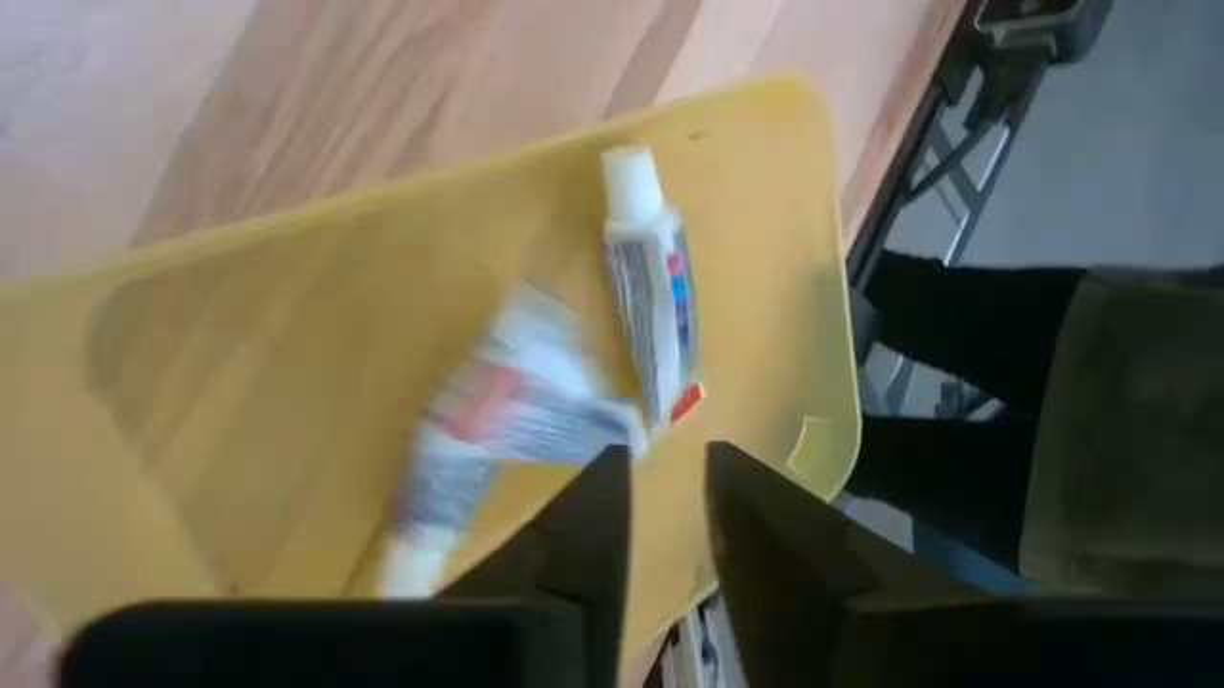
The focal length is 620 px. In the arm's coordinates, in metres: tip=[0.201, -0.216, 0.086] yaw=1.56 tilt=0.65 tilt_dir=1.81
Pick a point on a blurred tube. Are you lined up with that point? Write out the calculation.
Blurred tube: at (479, 430)
Spot straight below the gripper: (457, 361)
Error right in the image ≈ 0.001 m
Error up in the image ≈ -0.019 m
Image right, in the arm's axes = (cos(yaw), sin(yaw)) = (cos(1.56), sin(1.56)) = (0.011, 1.000)
Image up, in the arm's axes = (-sin(yaw), cos(yaw)) = (-1.000, 0.011)
Move = error right * image right + error up * image up = 0.001 * (0.011, 1.000) + (-0.019) * (-1.000, 0.011) = (0.019, 0.001) m
Goal = tip + move = (0.201, -0.216) + (0.019, 0.001) = (0.220, -0.215) m
Distance to move = sqrt(0.019^2 + 0.001^2) = 0.019 m
Lined up (within 0.02 m)? 0.019 < 0.02, so yes
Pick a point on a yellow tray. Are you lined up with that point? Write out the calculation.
Yellow tray: at (767, 172)
Spot straight below the gripper: (457, 361)
Error right in the image ≈ 0.131 m
Error up in the image ≈ 0.061 m
Image right, in the arm's axes = (cos(yaw), sin(yaw)) = (cos(1.56), sin(1.56)) = (0.011, 1.000)
Image up, in the arm's axes = (-sin(yaw), cos(yaw)) = (-1.000, 0.011)
Move = error right * image right + error up * image up = 0.131 * (0.011, 1.000) + 0.061 * (-1.000, 0.011) = (-0.060, 0.132) m
Goal = tip + move = (0.201, -0.216) + (-0.060, 0.132) = (0.141, -0.084) m
Distance to move = sqrt((-0.060)^2 + 0.132^2) = 0.145 m
Lined up (within 0.02 m)? 0.145 >= 0.02, so no
